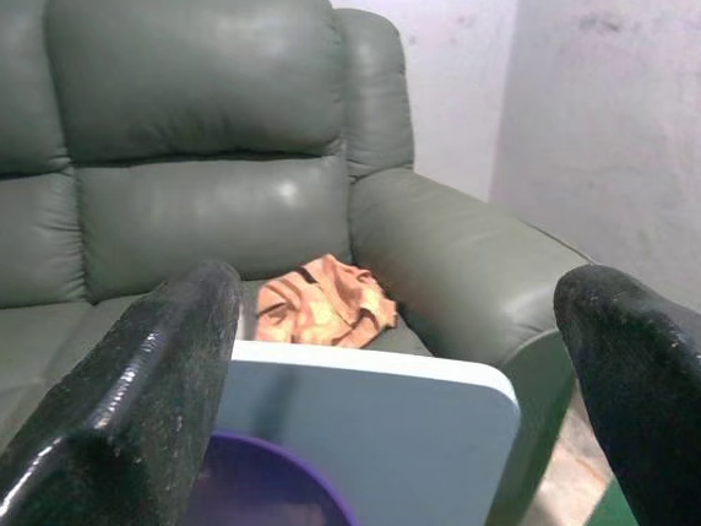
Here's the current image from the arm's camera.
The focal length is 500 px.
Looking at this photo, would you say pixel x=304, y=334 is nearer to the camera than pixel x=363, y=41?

yes

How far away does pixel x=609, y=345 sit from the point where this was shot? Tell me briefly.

80 mm or so.

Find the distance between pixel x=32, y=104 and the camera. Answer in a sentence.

It's 881 mm away.

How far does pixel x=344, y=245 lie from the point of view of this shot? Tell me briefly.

1011 mm or so.

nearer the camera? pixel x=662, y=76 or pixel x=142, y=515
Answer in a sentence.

Pixel x=142, y=515 is closer to the camera.

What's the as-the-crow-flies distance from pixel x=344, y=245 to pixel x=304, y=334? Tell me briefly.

Roughly 263 mm.

